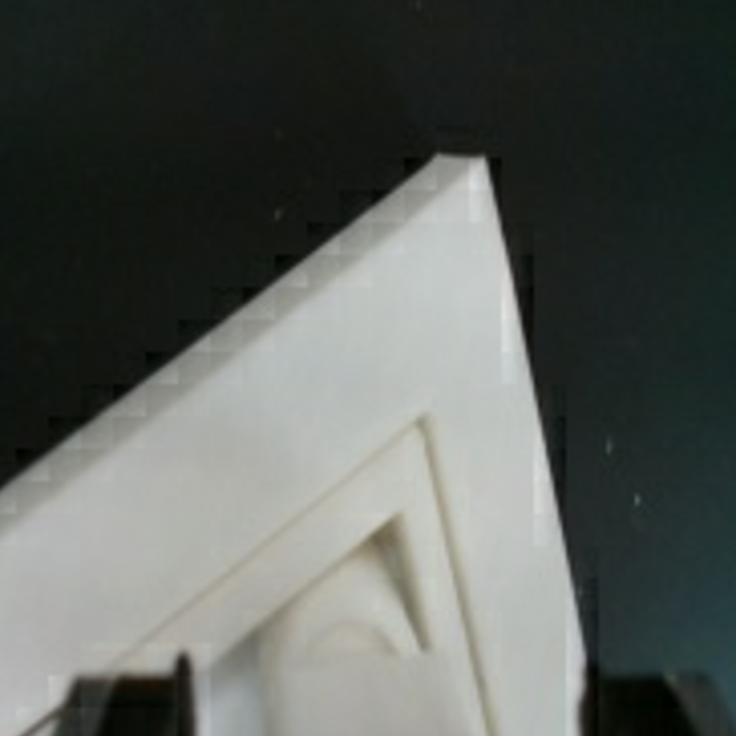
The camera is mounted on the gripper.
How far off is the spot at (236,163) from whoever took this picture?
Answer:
About 137 millimeters
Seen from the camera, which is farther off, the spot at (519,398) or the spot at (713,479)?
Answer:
The spot at (713,479)
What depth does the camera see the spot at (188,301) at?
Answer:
About 138 millimeters
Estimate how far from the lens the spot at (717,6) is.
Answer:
About 157 millimeters
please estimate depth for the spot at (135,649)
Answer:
About 115 millimeters
